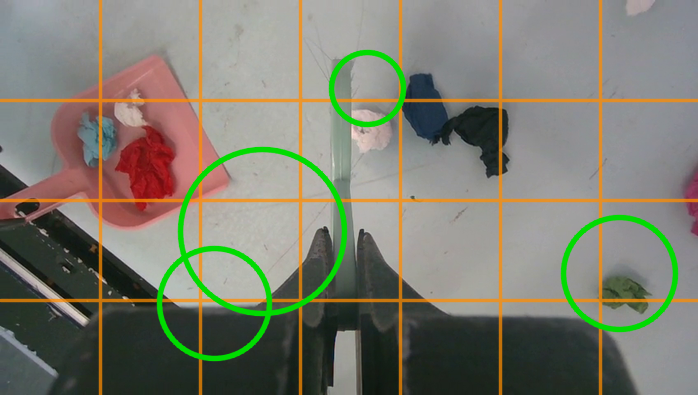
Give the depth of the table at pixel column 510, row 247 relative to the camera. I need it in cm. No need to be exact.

35cm.

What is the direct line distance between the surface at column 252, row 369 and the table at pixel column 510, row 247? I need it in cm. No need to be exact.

37cm.

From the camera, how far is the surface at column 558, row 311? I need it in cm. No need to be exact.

36cm.

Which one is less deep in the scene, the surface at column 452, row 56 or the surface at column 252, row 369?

The surface at column 252, row 369.

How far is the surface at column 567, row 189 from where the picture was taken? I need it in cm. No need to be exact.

34cm.

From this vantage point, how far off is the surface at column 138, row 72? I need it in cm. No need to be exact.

35cm.

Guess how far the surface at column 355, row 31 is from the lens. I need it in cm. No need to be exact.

34cm.

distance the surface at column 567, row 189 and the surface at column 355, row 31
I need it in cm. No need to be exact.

26cm.

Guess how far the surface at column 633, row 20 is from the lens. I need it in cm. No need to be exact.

32cm.

